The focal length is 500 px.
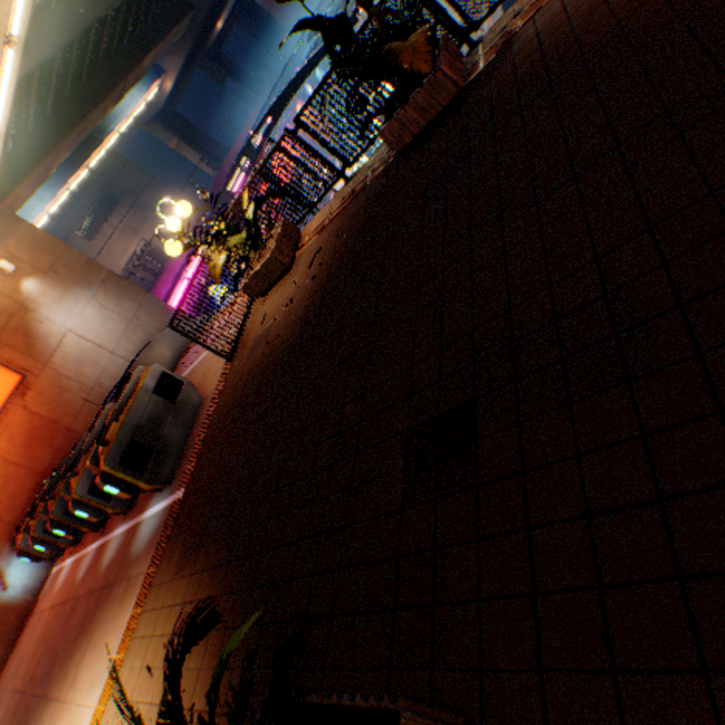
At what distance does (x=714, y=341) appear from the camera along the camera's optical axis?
2219mm

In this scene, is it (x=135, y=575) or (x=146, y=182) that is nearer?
(x=135, y=575)

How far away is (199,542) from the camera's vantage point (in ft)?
17.7

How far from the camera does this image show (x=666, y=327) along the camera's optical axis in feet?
7.93

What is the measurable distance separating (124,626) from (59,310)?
12575mm

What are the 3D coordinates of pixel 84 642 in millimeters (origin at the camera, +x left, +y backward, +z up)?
(4123, -6885, -4131)

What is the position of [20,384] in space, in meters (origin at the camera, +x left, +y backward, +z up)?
(9.87, -13.32, -0.65)

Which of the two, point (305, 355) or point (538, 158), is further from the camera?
point (305, 355)

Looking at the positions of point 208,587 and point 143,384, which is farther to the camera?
point 143,384

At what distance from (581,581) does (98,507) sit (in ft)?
28.0

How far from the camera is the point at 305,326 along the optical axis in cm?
625

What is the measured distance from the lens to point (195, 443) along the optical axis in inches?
293

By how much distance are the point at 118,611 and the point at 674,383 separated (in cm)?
703

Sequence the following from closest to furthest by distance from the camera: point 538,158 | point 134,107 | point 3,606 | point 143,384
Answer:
point 538,158, point 143,384, point 3,606, point 134,107

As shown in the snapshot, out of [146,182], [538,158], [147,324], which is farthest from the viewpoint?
[146,182]

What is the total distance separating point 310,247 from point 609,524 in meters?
6.62

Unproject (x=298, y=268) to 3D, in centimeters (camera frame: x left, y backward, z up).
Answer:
(107, -790, 150)

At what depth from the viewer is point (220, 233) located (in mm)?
7805

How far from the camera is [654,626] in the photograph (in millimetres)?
1845

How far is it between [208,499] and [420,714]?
4.50 metres

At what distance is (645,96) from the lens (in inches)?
134

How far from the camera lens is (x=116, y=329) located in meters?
16.3

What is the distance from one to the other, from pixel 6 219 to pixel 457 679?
18848mm
